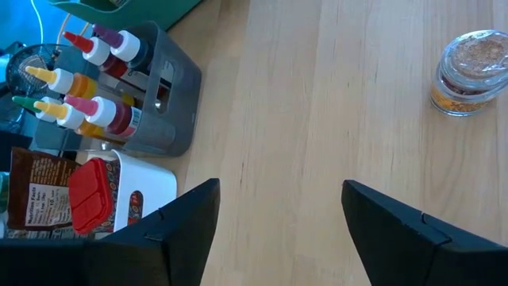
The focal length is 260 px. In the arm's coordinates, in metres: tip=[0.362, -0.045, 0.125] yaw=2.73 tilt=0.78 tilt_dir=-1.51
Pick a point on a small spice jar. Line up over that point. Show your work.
Small spice jar: pixel (470, 80)
Spot straight below the gripper: (331, 212)
Error right in the picture ≈ 0.101 m
Error up in the picture ≈ 0.071 m
Picture right, in the arm's axes = (cos(yaw), sin(yaw)) = (cos(2.73), sin(2.73)) = (-0.916, 0.400)
Picture up, in the arm's axes = (-sin(yaw), cos(yaw)) = (-0.400, -0.916)
Move = error right × picture right + error up × picture up = 0.101 × (-0.916, 0.400) + 0.071 × (-0.400, -0.916) = (-0.121, -0.025) m
New position = tip + move = (0.362, -0.045) + (-0.121, -0.025) = (0.241, -0.070) m
Length of the move = √((-0.121)² + (-0.025)²) = 0.124 m
Already lined up (within 0.02 m)? 0.124 ≥ 0.02, so no
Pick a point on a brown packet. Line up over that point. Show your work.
Brown packet: pixel (41, 171)
Spot straight below the gripper: (331, 212)
Error right in the picture ≈ -0.265 m
Error up in the picture ≈ 0.042 m
Picture right, in the arm's axes = (cos(yaw), sin(yaw)) = (cos(2.73), sin(2.73)) = (-0.916, 0.400)
Picture up, in the arm's axes = (-sin(yaw), cos(yaw)) = (-0.400, -0.916)
Move = error right × picture right + error up × picture up = -0.265 × (-0.916, 0.400) + 0.042 × (-0.400, -0.916) = (0.226, -0.144) m
New position = tip + move = (0.362, -0.045) + (0.226, -0.144) = (0.588, -0.189) m
Length of the move = √(0.226² + (-0.144)²) = 0.268 m
Already lined up (within 0.02 m)? 0.268 ≥ 0.02, so no
